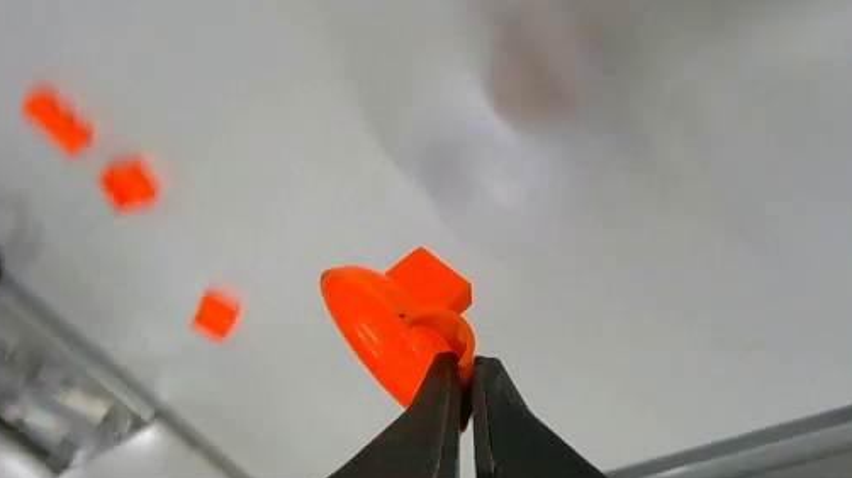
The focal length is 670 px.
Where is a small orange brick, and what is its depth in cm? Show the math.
Position in the image: (219, 311)
Edges: (207, 334), (227, 294)
Size in the image = sqrt((227 - 207)**2 + (334 - 294)**2) = 45 px
True size ~ 2.0 cm
Distance from the camera = focal length * true size / size in the image = 670 * 2.0 / 45 = 29.8 cm
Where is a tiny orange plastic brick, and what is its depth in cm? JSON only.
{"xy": [46, 109], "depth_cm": 24.2}
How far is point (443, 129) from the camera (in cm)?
21.0
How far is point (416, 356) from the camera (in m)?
0.149
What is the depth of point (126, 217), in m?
0.271
